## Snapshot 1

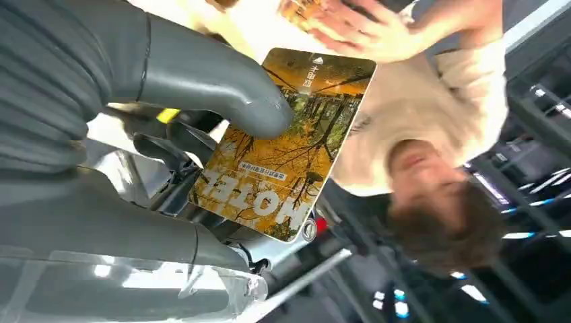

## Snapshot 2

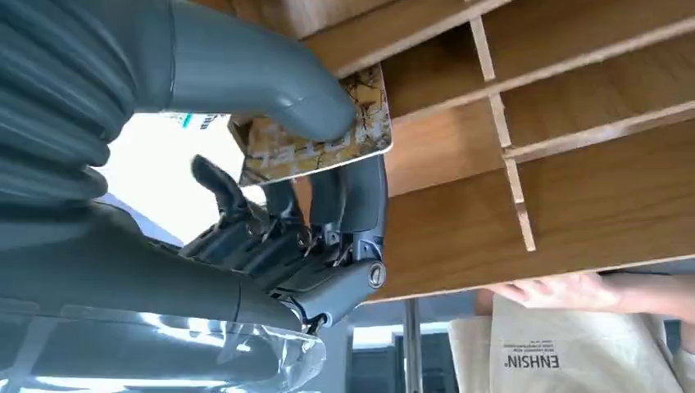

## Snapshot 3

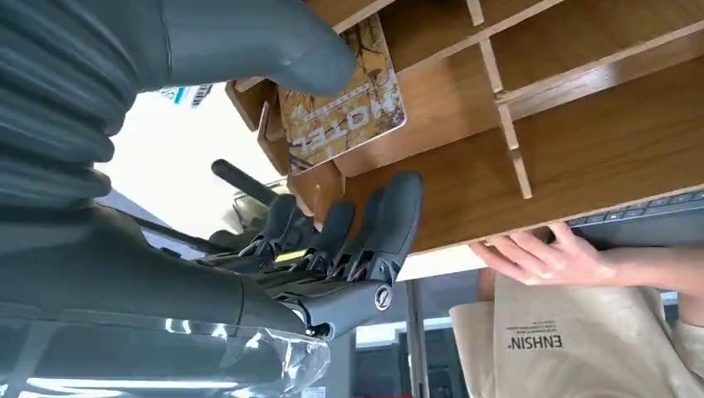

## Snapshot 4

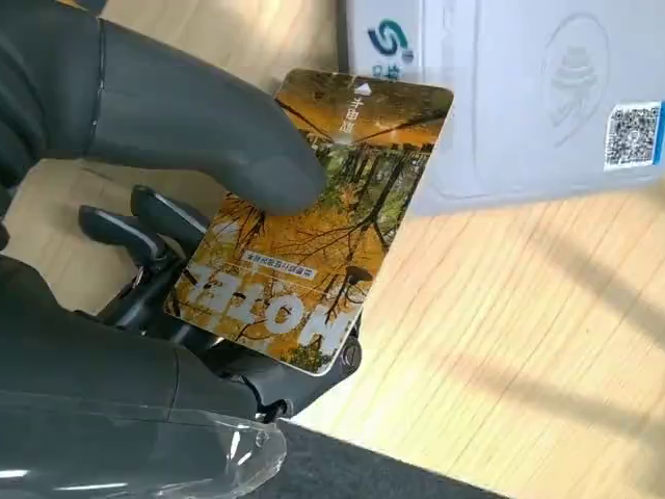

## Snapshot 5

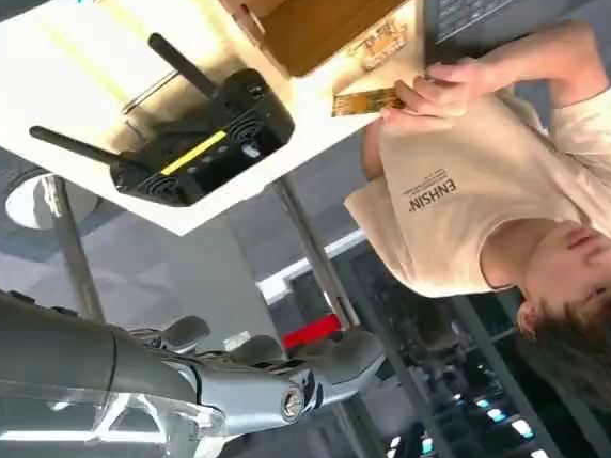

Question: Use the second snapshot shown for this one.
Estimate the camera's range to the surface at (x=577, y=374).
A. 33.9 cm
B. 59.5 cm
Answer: B

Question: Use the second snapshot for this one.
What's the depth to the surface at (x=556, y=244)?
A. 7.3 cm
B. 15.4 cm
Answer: B

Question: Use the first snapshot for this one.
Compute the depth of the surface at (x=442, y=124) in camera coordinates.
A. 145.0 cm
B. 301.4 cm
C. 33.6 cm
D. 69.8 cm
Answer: D

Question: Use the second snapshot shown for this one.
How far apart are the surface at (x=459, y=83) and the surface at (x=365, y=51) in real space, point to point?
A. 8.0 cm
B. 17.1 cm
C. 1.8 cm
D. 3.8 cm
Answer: D

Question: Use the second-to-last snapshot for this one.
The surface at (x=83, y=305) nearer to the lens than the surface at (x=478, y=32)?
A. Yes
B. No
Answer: B

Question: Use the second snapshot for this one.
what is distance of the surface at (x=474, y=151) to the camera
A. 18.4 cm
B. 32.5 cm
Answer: A

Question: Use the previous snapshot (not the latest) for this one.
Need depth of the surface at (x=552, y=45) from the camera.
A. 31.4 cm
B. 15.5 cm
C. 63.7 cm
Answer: B

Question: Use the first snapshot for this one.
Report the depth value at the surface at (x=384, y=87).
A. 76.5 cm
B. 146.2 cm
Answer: A

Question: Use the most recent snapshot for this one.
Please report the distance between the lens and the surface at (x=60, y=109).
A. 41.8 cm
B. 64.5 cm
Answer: A

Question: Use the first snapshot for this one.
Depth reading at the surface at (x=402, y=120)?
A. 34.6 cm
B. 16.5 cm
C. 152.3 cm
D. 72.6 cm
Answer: D

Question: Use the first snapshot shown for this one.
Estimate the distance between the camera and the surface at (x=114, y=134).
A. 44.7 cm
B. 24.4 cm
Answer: A

